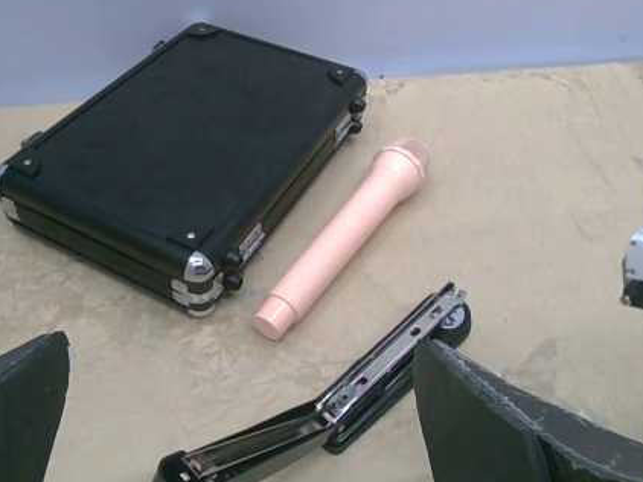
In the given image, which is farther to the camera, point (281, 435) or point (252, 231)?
point (252, 231)

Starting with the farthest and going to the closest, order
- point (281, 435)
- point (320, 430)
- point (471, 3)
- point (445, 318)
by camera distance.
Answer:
point (471, 3)
point (445, 318)
point (320, 430)
point (281, 435)

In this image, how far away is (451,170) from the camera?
58.9 centimetres

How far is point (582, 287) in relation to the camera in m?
0.499

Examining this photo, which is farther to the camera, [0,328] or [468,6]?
[468,6]

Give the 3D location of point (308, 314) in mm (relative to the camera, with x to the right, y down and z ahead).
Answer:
(-11, 57, 455)

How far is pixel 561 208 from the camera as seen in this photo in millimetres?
564

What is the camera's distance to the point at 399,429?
0.398 meters

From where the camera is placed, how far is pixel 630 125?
66.4cm

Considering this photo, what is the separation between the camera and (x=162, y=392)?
39.9cm

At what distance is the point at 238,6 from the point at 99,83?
6.94 inches

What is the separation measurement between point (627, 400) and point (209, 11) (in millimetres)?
526

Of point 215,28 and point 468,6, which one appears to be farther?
point 468,6

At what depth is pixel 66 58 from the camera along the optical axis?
62.4 centimetres

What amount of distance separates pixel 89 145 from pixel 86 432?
231mm

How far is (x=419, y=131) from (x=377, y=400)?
32.4 centimetres

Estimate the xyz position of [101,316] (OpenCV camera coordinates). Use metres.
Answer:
(-0.167, 0.057, 0.436)

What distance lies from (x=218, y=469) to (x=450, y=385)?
182mm

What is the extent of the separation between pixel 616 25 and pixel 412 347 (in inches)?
22.26

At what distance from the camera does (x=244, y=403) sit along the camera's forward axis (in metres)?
0.400

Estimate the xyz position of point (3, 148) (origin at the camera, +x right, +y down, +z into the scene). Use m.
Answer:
(-0.311, -0.091, 0.558)

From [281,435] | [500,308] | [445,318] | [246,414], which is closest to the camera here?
[281,435]

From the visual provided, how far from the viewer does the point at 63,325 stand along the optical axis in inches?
16.82
